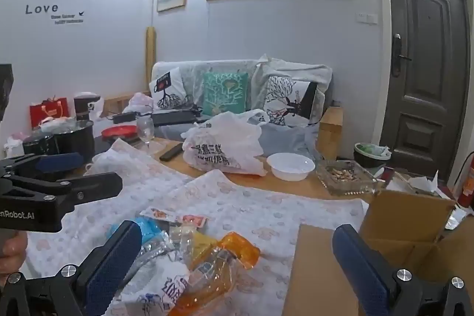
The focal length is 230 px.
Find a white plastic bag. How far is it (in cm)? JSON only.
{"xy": [224, 143], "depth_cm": 57.2}
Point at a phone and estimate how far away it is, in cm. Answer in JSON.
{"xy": [175, 150], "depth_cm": 78.2}
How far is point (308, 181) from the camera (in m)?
0.615
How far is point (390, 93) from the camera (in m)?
1.560
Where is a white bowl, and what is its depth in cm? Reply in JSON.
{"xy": [290, 167], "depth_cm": 63.9}
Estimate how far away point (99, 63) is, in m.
1.699
